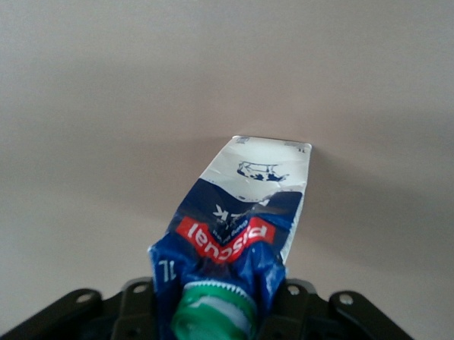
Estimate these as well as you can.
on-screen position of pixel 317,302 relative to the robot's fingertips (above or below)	Below.
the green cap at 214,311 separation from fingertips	61mm.
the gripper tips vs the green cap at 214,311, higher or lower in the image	Higher.
